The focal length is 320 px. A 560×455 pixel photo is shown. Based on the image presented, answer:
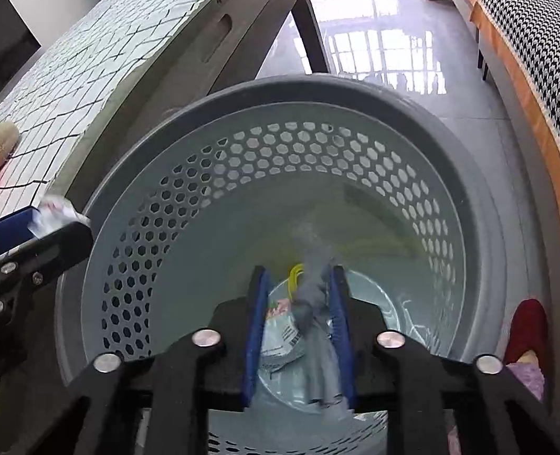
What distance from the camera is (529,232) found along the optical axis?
2.412 ft

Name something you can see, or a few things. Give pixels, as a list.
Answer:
- blurred grey scrap (315, 266)

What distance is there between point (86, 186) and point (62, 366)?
0.136m

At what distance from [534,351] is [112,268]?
0.792 metres

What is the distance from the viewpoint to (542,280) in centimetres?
66.0

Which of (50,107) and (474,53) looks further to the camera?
(474,53)

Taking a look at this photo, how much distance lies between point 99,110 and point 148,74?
0.231ft

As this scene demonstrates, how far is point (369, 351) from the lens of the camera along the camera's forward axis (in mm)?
76

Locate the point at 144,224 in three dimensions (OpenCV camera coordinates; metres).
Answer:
(-0.113, -0.001, 0.252)

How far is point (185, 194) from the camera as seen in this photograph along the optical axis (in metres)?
0.272

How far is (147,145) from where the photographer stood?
0.228m

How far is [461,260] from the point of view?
133mm

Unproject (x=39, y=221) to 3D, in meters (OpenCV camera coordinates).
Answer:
(-0.129, 0.000, 0.137)

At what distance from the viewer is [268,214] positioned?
31.0 cm

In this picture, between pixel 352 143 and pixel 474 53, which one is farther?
pixel 474 53

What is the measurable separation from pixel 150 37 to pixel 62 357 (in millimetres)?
323

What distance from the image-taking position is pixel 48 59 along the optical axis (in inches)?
23.68

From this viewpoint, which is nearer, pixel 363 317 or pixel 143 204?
pixel 363 317
